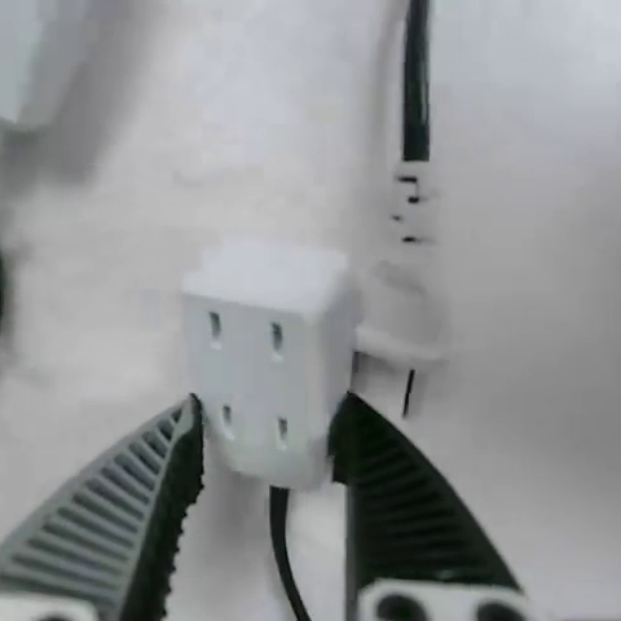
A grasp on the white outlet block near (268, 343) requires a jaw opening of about 3.4 centimeters.
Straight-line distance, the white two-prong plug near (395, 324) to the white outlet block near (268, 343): 2.8 centimeters.
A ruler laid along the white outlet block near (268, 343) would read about 5.0 centimeters.
